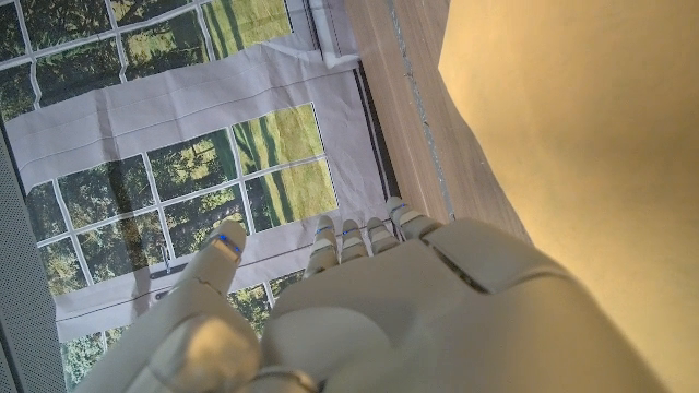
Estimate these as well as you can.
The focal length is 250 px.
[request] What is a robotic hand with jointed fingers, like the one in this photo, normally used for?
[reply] It is normally used for grasping and handling objects.
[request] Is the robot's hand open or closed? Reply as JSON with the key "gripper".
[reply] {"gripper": "open"}
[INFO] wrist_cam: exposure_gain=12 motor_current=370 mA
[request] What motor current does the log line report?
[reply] 370 mA
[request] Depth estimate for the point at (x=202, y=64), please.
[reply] Approx. 55.3cm.
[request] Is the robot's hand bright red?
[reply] No, the hand is a pale grey or beige colour.
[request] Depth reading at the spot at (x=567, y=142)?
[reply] Approx. 12.2cm.
